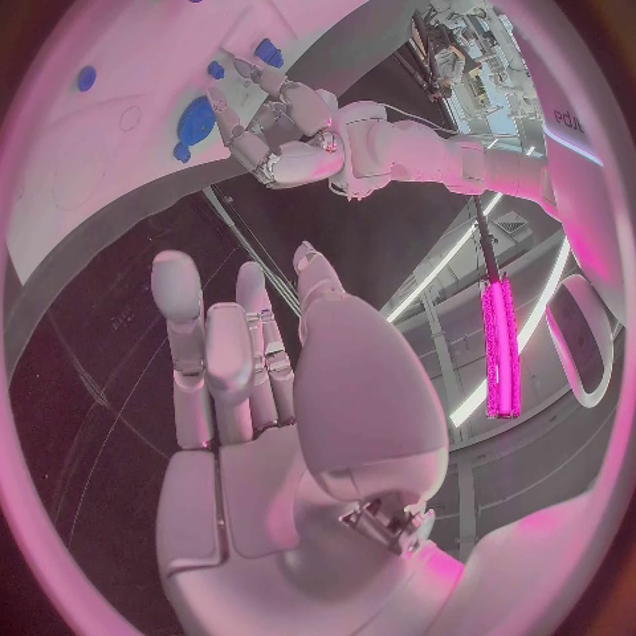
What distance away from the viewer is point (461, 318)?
213.4cm

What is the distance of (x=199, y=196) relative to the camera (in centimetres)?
66.1

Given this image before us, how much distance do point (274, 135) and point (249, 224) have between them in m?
0.549

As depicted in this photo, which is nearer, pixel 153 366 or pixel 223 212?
pixel 153 366

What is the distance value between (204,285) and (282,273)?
0.457m

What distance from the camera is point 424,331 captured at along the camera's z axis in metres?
2.469

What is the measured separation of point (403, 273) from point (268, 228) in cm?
92.9

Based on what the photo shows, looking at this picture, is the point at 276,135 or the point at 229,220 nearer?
the point at 276,135

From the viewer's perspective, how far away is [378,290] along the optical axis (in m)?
1.183

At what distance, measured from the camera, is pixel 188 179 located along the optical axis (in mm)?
243

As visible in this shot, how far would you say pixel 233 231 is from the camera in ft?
2.726

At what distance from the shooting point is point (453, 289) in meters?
2.564

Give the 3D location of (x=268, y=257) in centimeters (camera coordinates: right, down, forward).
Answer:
(-24.6, -27.1, 97.4)

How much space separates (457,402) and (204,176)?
7.775ft

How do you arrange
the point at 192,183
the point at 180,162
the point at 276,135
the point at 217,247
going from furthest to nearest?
the point at 217,247 > the point at 276,135 > the point at 192,183 > the point at 180,162

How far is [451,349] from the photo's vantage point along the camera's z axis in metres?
2.127

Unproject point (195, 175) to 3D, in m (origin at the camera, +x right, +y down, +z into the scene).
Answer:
(-0.219, -0.214, 0.253)
